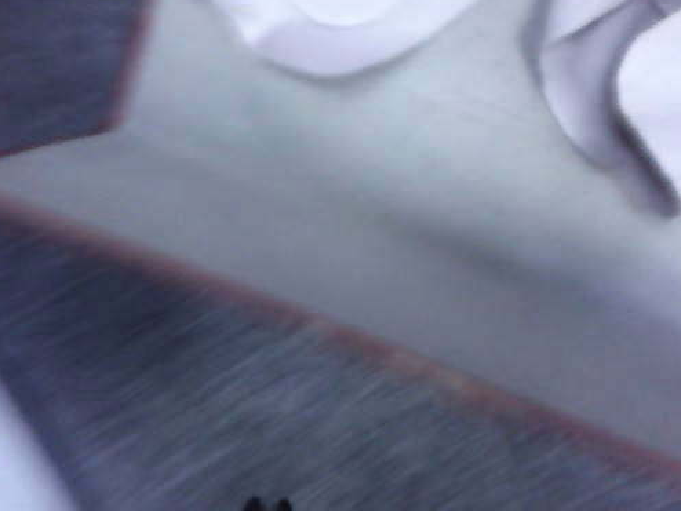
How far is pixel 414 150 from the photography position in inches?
5.00

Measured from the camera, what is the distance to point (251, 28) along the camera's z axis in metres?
0.12

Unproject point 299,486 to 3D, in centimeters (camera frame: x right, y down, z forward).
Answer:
(-0.9, 5.2, 14.1)

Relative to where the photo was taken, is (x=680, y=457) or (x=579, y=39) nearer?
(x=579, y=39)

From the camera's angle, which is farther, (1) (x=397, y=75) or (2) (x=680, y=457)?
(2) (x=680, y=457)

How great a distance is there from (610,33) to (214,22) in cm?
7.3

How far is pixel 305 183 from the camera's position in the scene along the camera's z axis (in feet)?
0.41

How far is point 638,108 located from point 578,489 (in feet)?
0.29

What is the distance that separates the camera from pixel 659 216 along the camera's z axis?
0.13m

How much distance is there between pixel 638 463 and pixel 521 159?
0.08 metres

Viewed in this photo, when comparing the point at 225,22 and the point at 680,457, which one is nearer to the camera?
the point at 225,22

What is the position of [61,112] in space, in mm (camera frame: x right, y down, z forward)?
(-55, -28, 122)

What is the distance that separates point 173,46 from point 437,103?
53 millimetres

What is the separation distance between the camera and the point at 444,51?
123 millimetres

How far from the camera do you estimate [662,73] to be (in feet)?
0.36

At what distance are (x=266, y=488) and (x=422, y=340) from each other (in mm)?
48

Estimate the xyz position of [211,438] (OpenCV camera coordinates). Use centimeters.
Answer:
(-2.8, 4.0, 13.7)

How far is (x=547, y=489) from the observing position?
14.7cm

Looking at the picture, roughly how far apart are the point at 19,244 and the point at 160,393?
0.04 metres

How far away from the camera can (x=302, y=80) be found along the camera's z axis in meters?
0.12

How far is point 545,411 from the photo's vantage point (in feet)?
0.47
